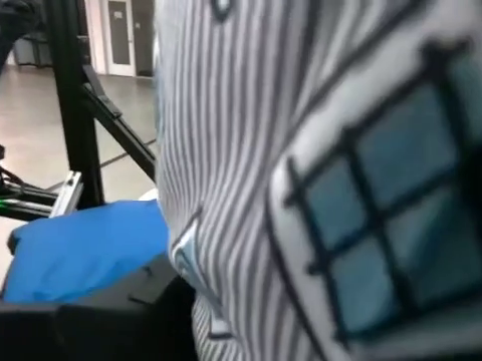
Q: To get the tool pointing straight at the soft pack at (362,170), which way do I go and by how much (centimeters)?
A: Roughly 0.5 cm right and 4.0 cm up.
Q: So is the cloth at (242,311) left of the fingers, or right of them?
A: left
Q: Depth estimate for the soft pack at (362,170), please. Answer in centimeters.
A: The soft pack at (362,170) sits about 4.9 cm away.
Q: Along the viewing direction, how far away is the cloth at (242,311) (centimeters)?
A: Estimated at 6.3 cm.
